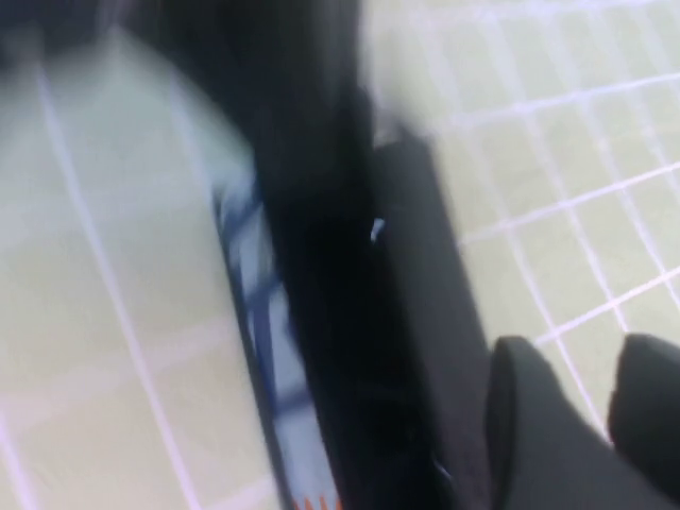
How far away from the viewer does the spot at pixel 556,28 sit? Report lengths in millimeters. 326 millimeters
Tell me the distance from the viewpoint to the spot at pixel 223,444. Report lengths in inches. 7.8 inches
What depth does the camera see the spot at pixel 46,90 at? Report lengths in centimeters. 20.6 centimeters
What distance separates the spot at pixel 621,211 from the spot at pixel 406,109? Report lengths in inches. 4.5 inches
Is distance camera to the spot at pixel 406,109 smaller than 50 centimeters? yep
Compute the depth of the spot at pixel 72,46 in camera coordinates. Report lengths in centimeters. 11.7 centimeters
